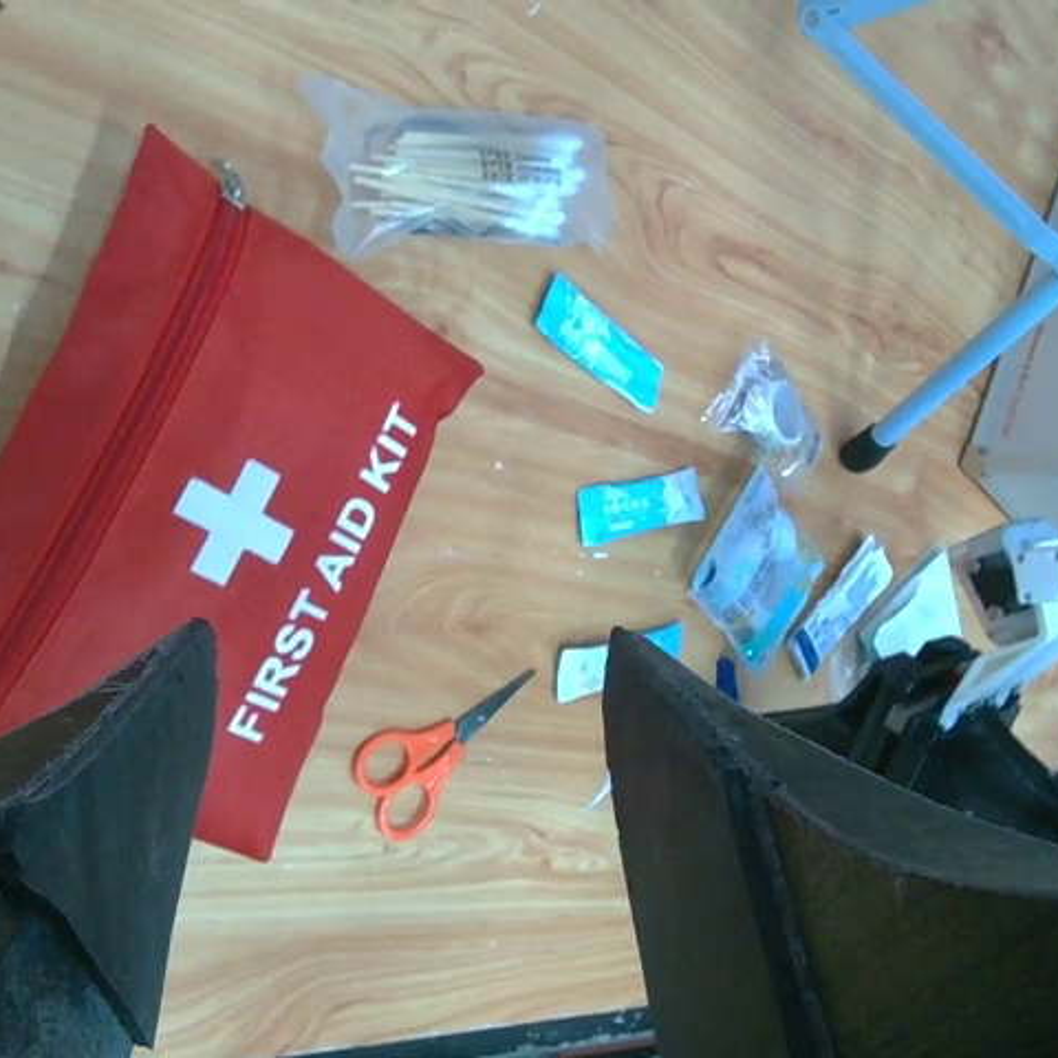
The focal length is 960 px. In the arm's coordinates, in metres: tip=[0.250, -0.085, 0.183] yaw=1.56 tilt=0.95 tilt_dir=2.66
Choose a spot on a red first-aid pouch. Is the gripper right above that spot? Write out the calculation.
Red first-aid pouch: at (201, 483)
Where the gripper would land: (140, 564)
Error right in the image ≈ 0.017 m
Error up in the image ≈ 0.022 m
Image right, in the arm's axes = (cos(yaw), sin(yaw)) = (cos(1.56), sin(1.56)) = (0.011, 1.000)
Image up, in the arm's axes = (-sin(yaw), cos(yaw)) = (-1.000, 0.011)
Move = error right × image right + error up × image up = 0.017 × (0.011, 1.000) + 0.022 × (-1.000, 0.011) = (-0.022, 0.017) m
New position = tip + move = (0.250, -0.085) + (-0.022, 0.017) = (0.228, -0.068) m
Length of the move = √((-0.022)² + 0.017²) = 0.028 m
Lined up (within 0.02 m)? 0.028 ≥ 0.02, so no
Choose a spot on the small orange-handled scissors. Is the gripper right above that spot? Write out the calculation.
Small orange-handled scissors: at (435, 748)
Where the gripper would land: (140, 564)
Error right in the image ≈ 0.129 m
Error up in the image ≈ -0.083 m
Image right, in the arm's axes = (cos(yaw), sin(yaw)) = (cos(1.56), sin(1.56)) = (0.011, 1.000)
Image up, in the arm's axes = (-sin(yaw), cos(yaw)) = (-1.000, 0.011)
Move = error right × image right + error up × image up = 0.129 × (0.011, 1.000) + (-0.083) × (-1.000, 0.011) = (0.084, 0.128) m
New position = tip + move = (0.250, -0.085) + (0.084, 0.128) = (0.334, 0.043) m
Length of the move = √(0.084² + 0.128²) = 0.153 m
Lined up (within 0.02 m)? 0.153 ≥ 0.02, so no
